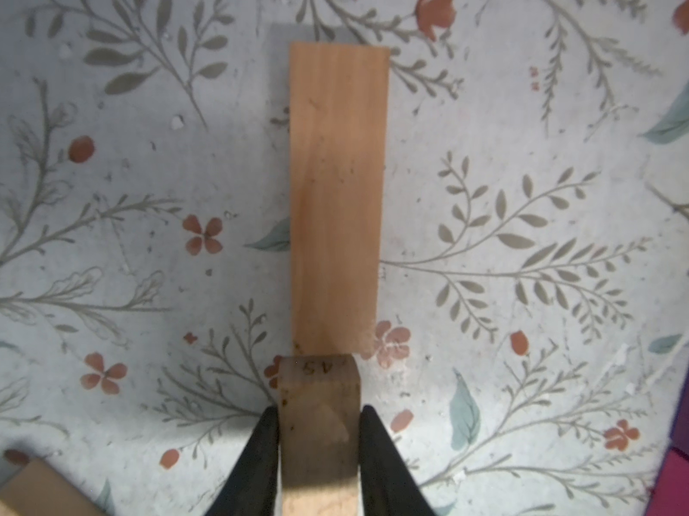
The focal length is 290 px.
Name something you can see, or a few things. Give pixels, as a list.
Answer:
- plain tan wooden bar (317, 384)

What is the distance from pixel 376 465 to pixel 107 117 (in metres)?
0.109

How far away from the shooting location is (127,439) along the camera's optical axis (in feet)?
0.295

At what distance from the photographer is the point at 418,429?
0.355ft

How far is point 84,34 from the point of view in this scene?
6.7 centimetres

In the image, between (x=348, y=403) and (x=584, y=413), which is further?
(x=584, y=413)

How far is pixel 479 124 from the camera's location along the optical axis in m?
0.090

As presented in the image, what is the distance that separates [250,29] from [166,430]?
11.7cm

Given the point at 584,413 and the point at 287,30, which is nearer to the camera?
the point at 287,30

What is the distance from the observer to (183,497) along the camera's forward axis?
0.097 m

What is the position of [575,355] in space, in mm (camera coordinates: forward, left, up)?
(113, -82, -33)

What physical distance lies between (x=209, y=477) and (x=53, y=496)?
48 millimetres

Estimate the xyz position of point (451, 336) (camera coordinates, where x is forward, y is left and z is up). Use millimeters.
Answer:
(103, -36, -25)

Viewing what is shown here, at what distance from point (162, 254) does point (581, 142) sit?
13.1cm

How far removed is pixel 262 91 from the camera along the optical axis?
77 mm

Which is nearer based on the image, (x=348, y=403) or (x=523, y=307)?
(x=348, y=403)

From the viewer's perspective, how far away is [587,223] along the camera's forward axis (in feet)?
0.336

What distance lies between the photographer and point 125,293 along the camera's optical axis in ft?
0.266
